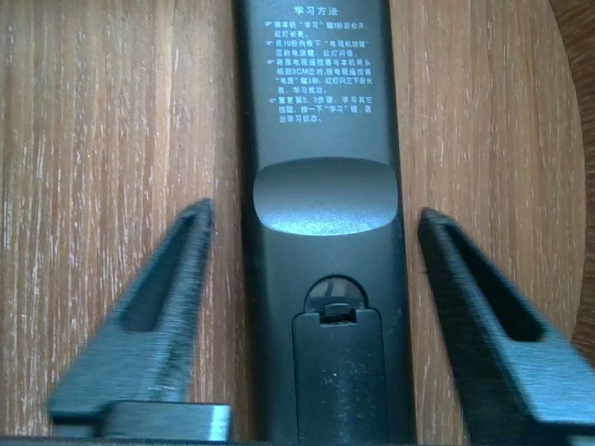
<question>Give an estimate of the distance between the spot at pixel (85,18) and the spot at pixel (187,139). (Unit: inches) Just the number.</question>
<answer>2.0</answer>
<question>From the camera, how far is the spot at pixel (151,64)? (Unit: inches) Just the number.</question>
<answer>5.1</answer>
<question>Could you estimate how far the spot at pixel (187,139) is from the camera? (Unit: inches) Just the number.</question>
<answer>5.1</answer>
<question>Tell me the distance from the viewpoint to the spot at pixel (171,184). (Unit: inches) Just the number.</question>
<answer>5.0</answer>
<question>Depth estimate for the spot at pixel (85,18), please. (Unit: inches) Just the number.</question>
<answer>5.0</answer>
